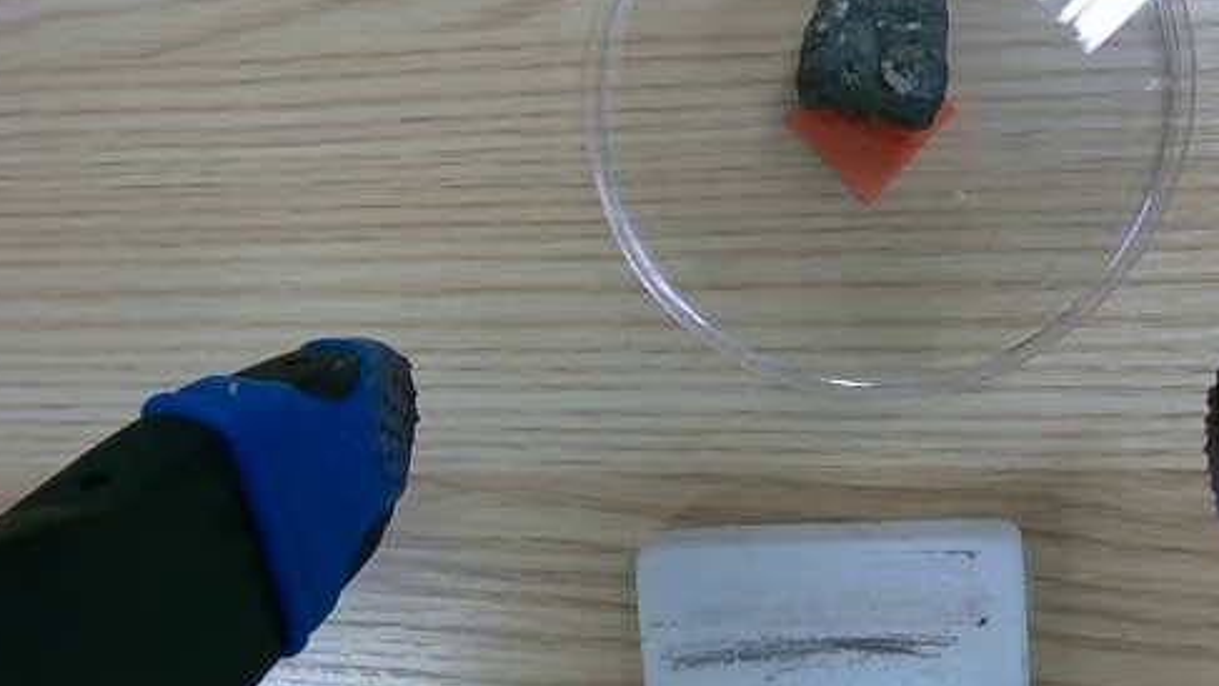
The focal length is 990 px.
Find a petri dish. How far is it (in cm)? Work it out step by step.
Position in the image: (929, 289)
Opposite edges: (586, 86), (1192, 86)
Size in the image = 1192 - 586 = 606 px
True size ≈ 9.7 cm
Depth = focal length × true size / size in the image = 990 × 9.7 / 606 = 15.8 cm
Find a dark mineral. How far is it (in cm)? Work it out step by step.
Position in the image: (874, 58)
Opposite edges: (809, 25), (944, 52)
Size in the image = √((944 - 809)² + (52 - 25)²) = 138 px
True size ≈ 2.0 cm
Depth = focal length × true size / size in the image = 990 × 2.0 / 138 = 14.3 cm
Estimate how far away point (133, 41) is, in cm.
17.8
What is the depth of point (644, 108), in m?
0.164
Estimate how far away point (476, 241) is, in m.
0.172
